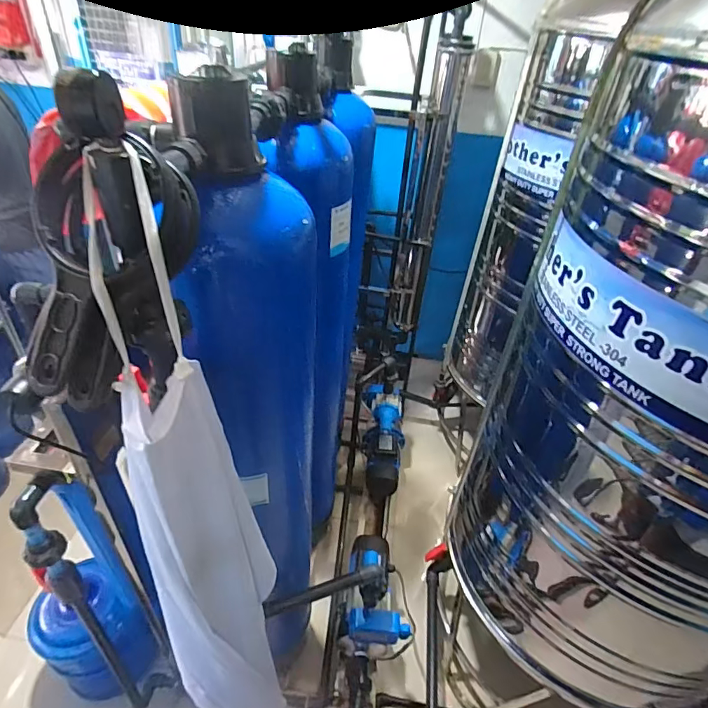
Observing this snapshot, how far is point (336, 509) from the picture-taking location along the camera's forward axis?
5.803 feet

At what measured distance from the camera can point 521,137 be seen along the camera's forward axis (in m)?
1.416

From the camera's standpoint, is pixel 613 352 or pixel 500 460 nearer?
pixel 613 352

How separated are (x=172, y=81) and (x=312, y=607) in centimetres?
152.6

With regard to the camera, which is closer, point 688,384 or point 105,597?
point 688,384

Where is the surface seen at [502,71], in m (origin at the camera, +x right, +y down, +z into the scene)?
(0.613, -1.169, 1.864)

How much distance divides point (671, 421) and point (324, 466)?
1.051 metres

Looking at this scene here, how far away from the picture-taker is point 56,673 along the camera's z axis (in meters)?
1.266

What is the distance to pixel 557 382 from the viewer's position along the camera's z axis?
2.809 feet

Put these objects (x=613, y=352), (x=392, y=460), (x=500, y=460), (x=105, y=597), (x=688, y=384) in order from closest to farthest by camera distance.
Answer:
(x=688, y=384) < (x=613, y=352) < (x=500, y=460) < (x=105, y=597) < (x=392, y=460)

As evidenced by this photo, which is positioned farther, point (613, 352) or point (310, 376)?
point (310, 376)

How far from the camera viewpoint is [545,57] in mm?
1307

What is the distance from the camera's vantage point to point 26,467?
766 mm

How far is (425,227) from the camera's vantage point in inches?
71.83

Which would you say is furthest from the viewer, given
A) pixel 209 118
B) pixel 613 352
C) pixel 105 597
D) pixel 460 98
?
pixel 460 98

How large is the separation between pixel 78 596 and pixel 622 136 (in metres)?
1.241

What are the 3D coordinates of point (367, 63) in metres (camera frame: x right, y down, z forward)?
(0.056, -1.196, 1.857)

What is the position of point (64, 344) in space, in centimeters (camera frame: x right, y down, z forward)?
(-25.5, -0.8, 39.8)

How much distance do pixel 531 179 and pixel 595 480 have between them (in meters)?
0.903

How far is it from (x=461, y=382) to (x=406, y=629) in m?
1.049

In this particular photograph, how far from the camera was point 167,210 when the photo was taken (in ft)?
1.257

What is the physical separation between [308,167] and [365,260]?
4.115 feet

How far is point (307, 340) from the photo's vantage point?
28.84 inches
